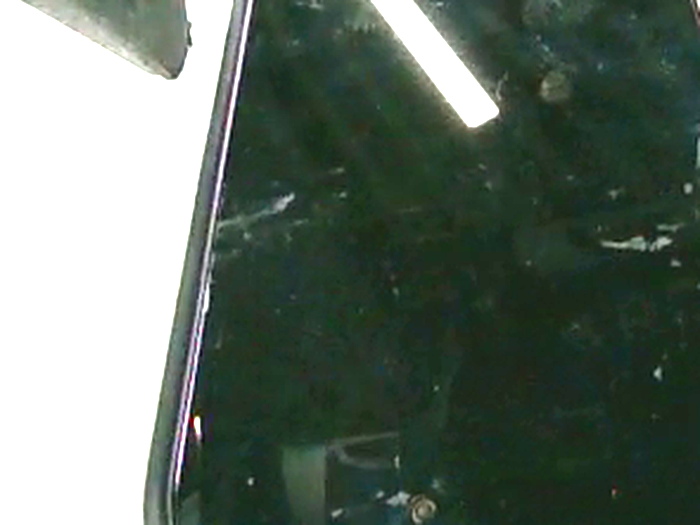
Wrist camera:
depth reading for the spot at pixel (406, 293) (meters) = 0.114
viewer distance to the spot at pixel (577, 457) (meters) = 0.098
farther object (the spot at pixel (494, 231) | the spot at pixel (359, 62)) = spot at pixel (359, 62)
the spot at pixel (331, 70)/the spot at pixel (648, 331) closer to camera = spot at pixel (648, 331)
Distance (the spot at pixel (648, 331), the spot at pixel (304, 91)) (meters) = 0.061
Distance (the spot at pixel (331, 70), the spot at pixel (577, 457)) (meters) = 0.068
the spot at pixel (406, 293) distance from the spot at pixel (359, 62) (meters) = 0.041
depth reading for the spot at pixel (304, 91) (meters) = 0.136
